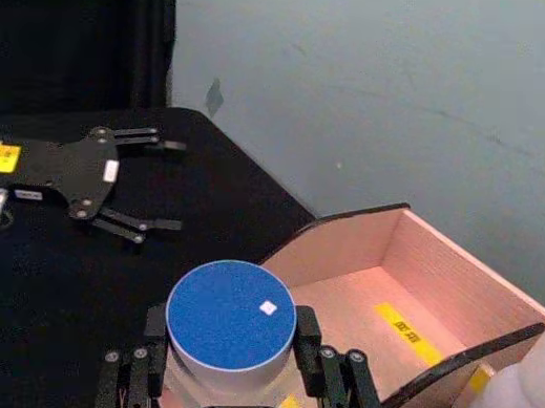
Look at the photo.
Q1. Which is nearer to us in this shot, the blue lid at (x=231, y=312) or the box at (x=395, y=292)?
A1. Should be the blue lid.

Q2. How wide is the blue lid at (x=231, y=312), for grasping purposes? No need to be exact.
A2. Around 5 cm across.

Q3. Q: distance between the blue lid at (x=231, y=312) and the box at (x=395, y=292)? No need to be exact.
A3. Somewhere around 20 cm.

